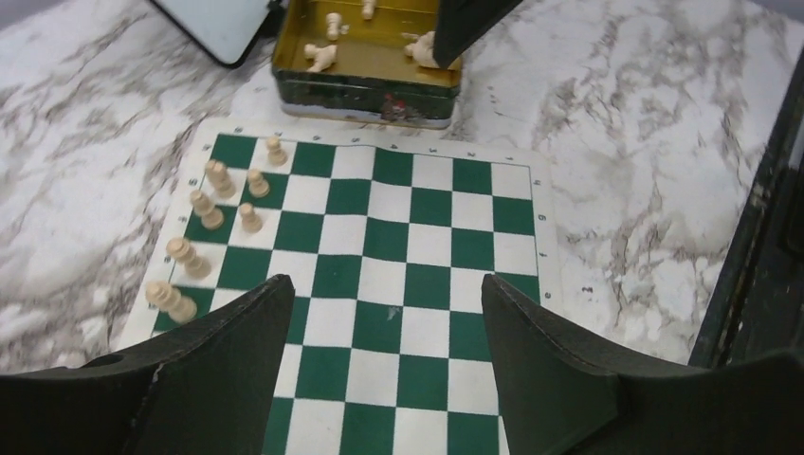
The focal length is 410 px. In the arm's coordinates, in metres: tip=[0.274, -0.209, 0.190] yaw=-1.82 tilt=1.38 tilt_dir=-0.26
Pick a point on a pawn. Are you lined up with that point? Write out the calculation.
Pawn: at (258, 184)
Spot straight below the gripper: (379, 372)
Error right in the picture ≈ -0.106 m
Error up in the picture ≈ 0.150 m
Picture right, in the arm's axes = (cos(yaw), sin(yaw)) = (cos(-1.82), sin(-1.82)) = (-0.247, -0.969)
Picture up, in the arm's axes = (-sin(yaw), cos(yaw)) = (0.969, -0.247)
Move = error right × picture right + error up × picture up = -0.106 × (-0.247, -0.969) + 0.150 × (0.969, -0.247) = (0.172, 0.066) m
New position = tip + move = (0.274, -0.209) + (0.172, 0.066) = (0.446, -0.143) m
Length of the move = √(0.172² + 0.066²) = 0.184 m
Lined up (within 0.02 m)? 0.184 ≥ 0.02, so no
